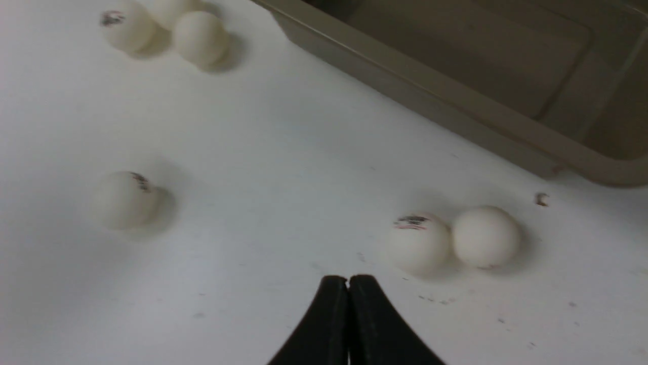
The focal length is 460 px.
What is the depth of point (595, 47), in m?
0.35
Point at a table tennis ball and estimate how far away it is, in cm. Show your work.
Position in the image: (487, 236)
Edges: (453, 237), (520, 237)
Span in the image = 520 - 453 = 67 px
Real span ≈ 4.0 cm
Depth = focal length · real span / span in the image = 460 · 4.0 / 67 = 27.5 cm
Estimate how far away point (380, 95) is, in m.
0.35
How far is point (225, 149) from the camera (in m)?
0.34
